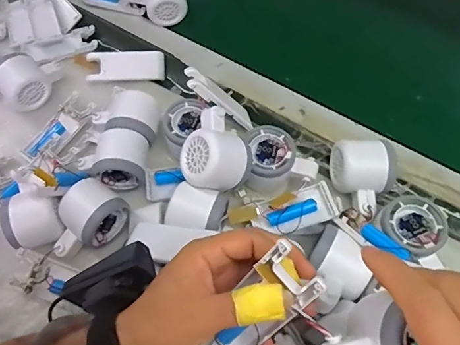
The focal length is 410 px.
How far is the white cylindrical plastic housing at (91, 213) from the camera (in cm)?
42.3
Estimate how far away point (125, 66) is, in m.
0.551
